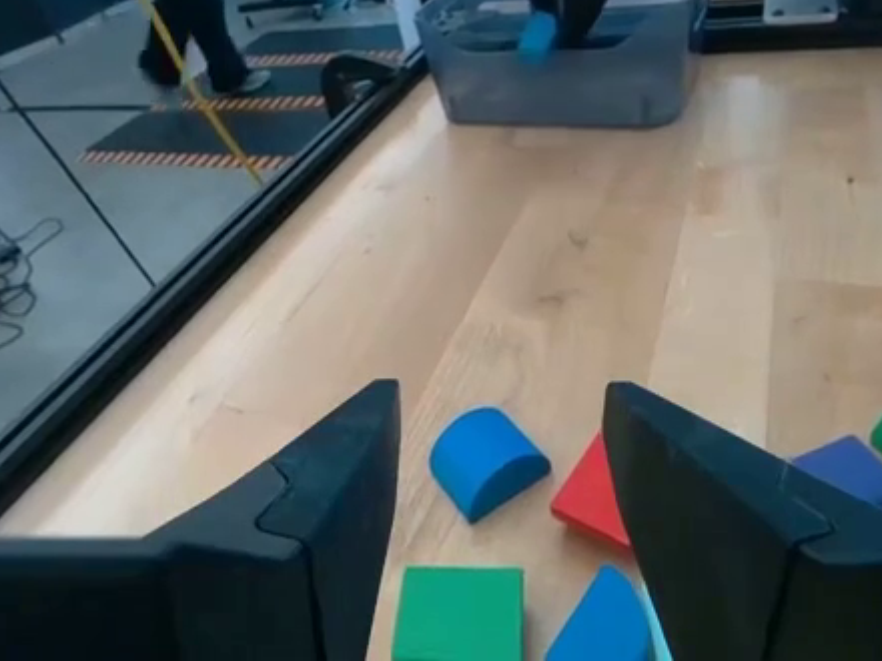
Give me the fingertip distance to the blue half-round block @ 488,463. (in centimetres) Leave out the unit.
13.1
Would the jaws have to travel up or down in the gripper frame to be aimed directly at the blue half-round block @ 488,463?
down
